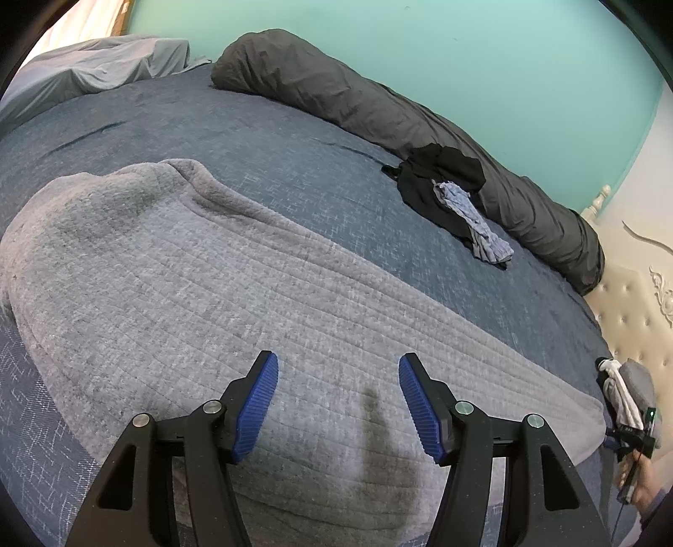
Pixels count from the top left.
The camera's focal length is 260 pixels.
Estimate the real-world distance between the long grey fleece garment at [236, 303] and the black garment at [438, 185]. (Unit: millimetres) ~575 mm
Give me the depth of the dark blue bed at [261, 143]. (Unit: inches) ~15.5 in
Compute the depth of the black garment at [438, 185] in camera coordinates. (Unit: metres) ~0.571 m
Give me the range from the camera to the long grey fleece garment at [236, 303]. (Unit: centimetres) ~16.7 cm
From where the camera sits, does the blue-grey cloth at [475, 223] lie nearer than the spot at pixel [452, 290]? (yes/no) no
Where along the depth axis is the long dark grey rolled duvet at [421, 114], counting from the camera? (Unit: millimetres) ~680 mm
